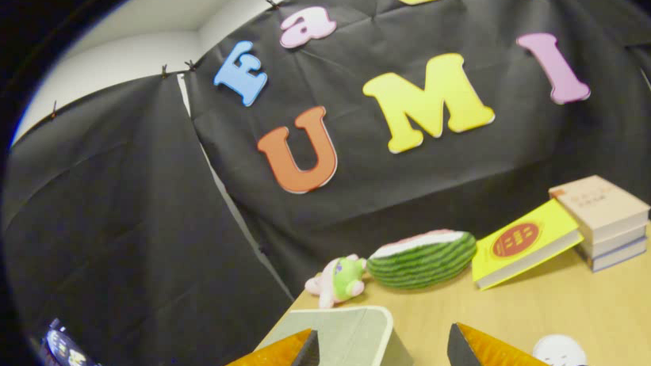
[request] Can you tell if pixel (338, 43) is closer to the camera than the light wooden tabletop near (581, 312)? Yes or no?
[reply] No.
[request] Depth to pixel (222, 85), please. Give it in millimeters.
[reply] 1068 millimeters.
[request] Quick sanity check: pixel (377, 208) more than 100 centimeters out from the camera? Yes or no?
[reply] No.
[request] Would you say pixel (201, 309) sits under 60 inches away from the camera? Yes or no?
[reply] Yes.
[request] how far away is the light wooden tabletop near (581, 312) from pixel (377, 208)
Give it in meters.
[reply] 0.699 meters.
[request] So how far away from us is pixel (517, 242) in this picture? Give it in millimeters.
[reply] 444 millimeters.
